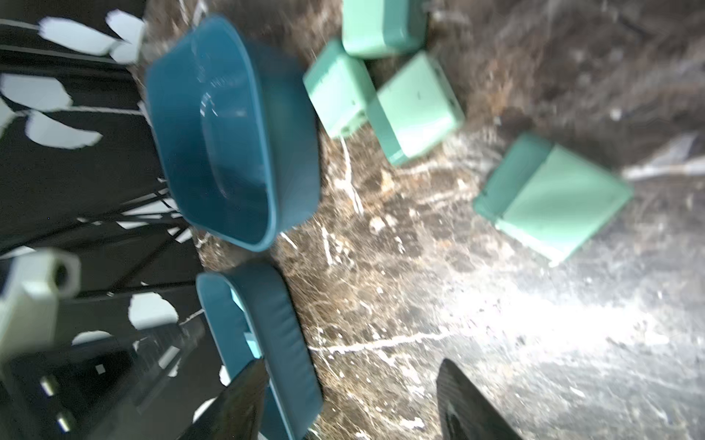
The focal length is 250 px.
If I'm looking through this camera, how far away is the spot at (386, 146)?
6.1 in, roughly.
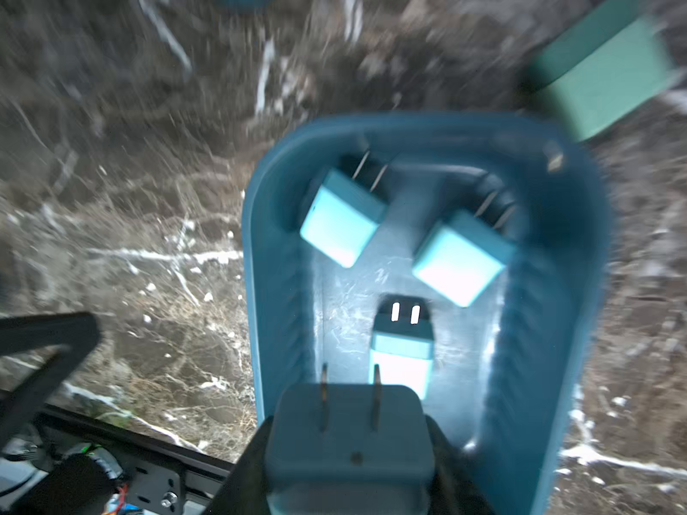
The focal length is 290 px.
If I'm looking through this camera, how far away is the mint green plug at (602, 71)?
5.3 in, roughly.
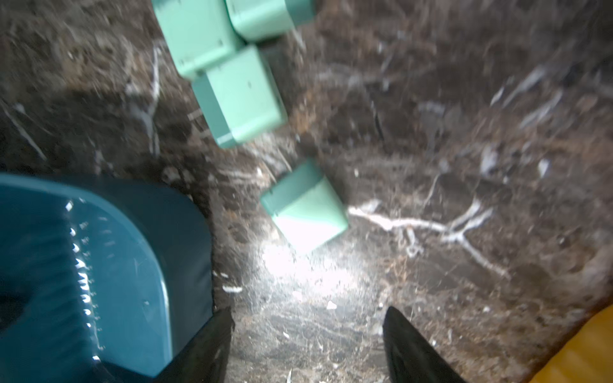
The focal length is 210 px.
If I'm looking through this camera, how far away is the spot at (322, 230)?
5.3 in, roughly.
